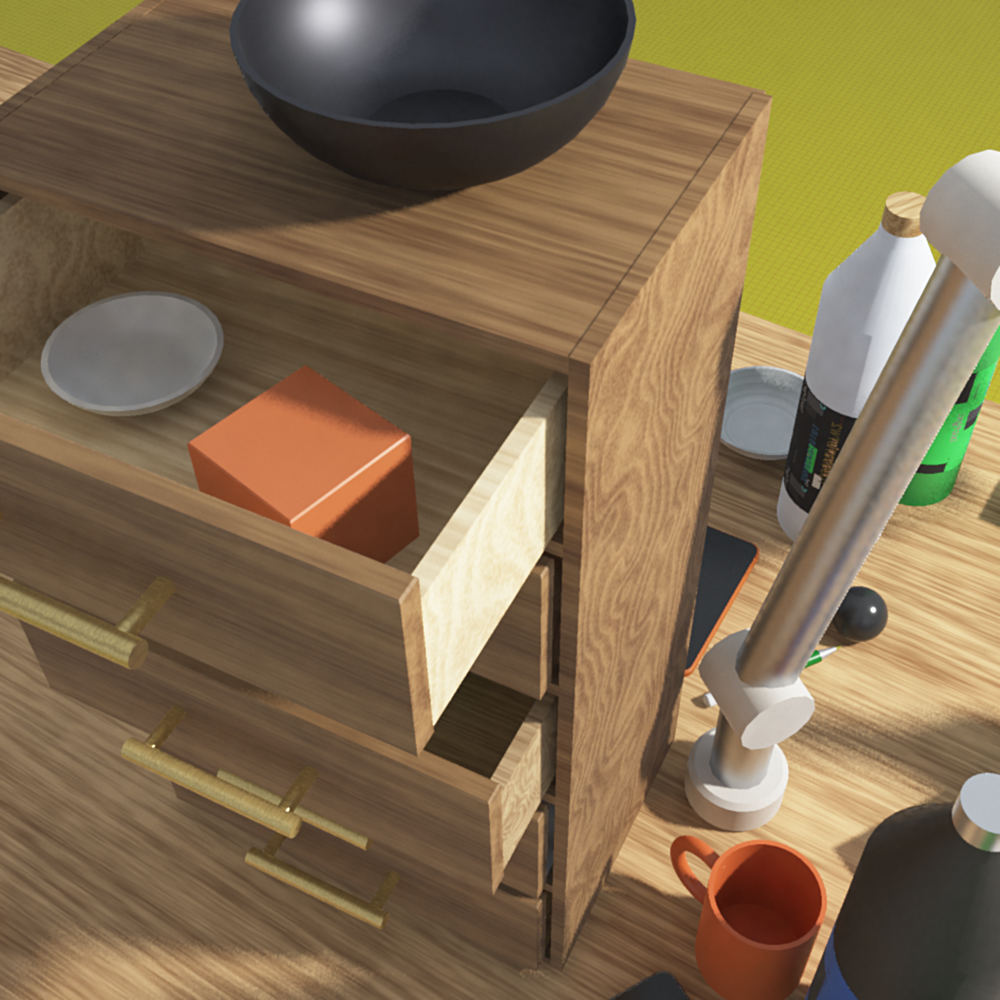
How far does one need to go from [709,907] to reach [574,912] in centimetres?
8.4

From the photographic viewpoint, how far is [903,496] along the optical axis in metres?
1.112

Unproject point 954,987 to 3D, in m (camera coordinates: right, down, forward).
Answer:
(0.214, 0.229, 0.627)

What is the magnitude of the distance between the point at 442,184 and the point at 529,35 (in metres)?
0.117

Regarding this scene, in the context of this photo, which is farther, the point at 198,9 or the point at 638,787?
the point at 638,787

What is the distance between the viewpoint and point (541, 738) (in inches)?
25.70

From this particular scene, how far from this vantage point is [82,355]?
61.5 centimetres

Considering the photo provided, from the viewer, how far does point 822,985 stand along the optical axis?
730 mm

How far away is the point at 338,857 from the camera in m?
0.868

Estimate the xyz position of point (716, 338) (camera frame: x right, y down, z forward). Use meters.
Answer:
(0.105, -0.078, 0.644)

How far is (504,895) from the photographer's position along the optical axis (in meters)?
0.786

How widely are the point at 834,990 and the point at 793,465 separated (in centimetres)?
45.1

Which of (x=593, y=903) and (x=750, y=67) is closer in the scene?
(x=593, y=903)

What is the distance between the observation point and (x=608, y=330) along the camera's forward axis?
0.480 metres

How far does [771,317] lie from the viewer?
95.78 inches

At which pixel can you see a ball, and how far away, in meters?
(861, 615), 0.996 meters

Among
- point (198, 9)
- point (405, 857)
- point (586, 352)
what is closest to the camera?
point (586, 352)

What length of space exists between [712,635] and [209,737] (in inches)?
18.02
